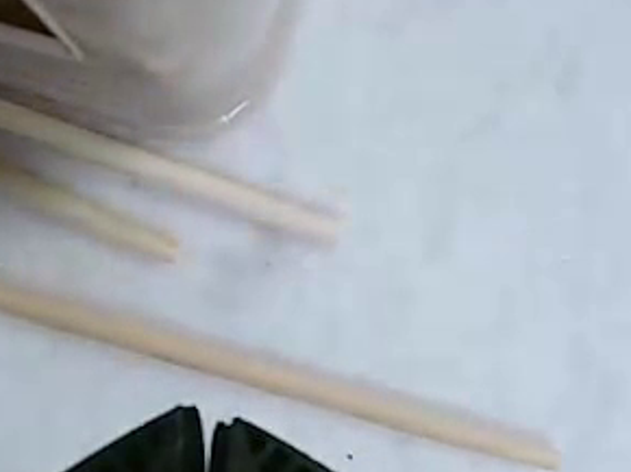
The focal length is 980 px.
> Tell me if the point at (x=46, y=238) is beyond 400 mm from the camera. True or false?
false
> How far back from the lens is the point at (x=214, y=92)? A rough figure will do.
I'd say 188 mm.
> Estimate the distance from the camera to the point at (x=255, y=266). A rough figure will do.
The point at (x=255, y=266) sits about 200 mm away.
> At what distance from the camera does the point at (x=590, y=199) appear? A rough figure will do.
It's 207 mm away.
